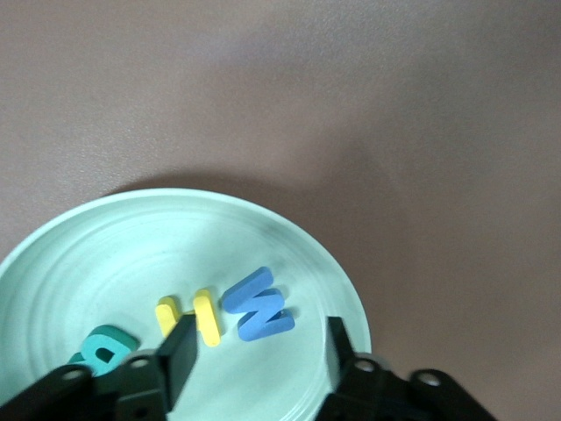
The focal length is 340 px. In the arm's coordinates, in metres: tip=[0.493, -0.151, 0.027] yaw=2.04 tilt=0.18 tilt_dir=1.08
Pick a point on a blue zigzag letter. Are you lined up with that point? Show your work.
Blue zigzag letter: at (266, 319)
Where the gripper would land: (259, 316)
Error right in the picture: about 0.003 m
Error up in the picture: about -0.003 m
Picture right, in the arm's axes = (cos(yaw), sin(yaw)) = (cos(2.04), sin(2.04)) = (-0.452, 0.892)
Picture up, in the arm's axes = (-sin(yaw), cos(yaw)) = (-0.892, -0.452)
Move = error right * picture right + error up * picture up = 0.003 * (-0.452, 0.892) + (-0.003) * (-0.892, -0.452) = (0.001, 0.004) m
New position = tip + move = (0.493, -0.151) + (0.001, 0.004) = (0.494, -0.147) m
Distance to move = sqrt(0.001^2 + 0.004^2) = 0.004 m
Lined up (within 0.02 m)? 0.004 < 0.02, so yes
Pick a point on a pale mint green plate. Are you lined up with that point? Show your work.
Pale mint green plate: at (100, 265)
Where the gripper would land: (259, 316)
Error right in the picture: about -0.082 m
Error up in the picture: about 0.033 m
Picture right, in the arm's axes = (cos(yaw), sin(yaw)) = (cos(2.04), sin(2.04)) = (-0.452, 0.892)
Picture up, in the arm's axes = (-sin(yaw), cos(yaw)) = (-0.892, -0.452)
Move = error right * picture right + error up * picture up = -0.082 * (-0.452, 0.892) + 0.033 * (-0.892, -0.452) = (0.008, -0.088) m
New position = tip + move = (0.493, -0.151) + (0.008, -0.088) = (0.501, -0.239) m
Distance to move = sqrt(0.008^2 + (-0.088)^2) = 0.088 m
Lined up (within 0.02 m)? 0.088 >= 0.02, so no
